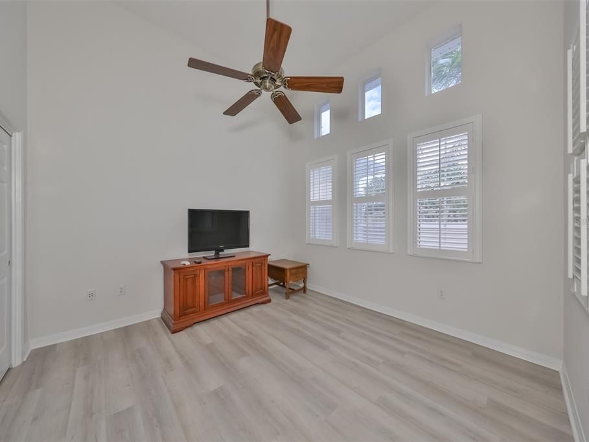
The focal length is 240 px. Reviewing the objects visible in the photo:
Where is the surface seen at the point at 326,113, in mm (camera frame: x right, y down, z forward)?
(554, -1932, 4346)

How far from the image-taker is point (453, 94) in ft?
9.22

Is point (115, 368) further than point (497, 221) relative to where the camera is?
No

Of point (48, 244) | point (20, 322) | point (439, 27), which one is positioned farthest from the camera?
point (439, 27)

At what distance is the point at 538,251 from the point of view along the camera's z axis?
2343 mm

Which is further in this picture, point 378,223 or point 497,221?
point 378,223

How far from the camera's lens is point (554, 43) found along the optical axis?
227 centimetres

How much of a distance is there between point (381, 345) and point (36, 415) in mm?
2850

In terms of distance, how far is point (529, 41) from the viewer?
238cm

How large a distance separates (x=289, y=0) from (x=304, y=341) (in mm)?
3830

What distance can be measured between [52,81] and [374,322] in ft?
15.0

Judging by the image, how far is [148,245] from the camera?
3.04 m

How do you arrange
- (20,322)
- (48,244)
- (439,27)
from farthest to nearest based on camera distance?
(439,27) → (48,244) → (20,322)

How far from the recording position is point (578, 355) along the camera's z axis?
1671mm

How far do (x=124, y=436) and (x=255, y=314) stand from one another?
1959mm

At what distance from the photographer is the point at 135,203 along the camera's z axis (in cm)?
293

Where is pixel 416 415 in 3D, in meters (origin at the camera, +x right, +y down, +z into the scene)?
(0.82, 1.32, 1.67)

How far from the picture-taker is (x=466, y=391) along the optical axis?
6.29 ft

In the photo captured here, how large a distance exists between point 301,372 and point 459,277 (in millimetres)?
2013

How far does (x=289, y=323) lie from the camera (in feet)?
9.98

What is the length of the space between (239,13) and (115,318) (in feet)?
13.2

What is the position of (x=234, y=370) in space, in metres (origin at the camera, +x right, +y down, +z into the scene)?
(-0.54, 1.32, 2.07)
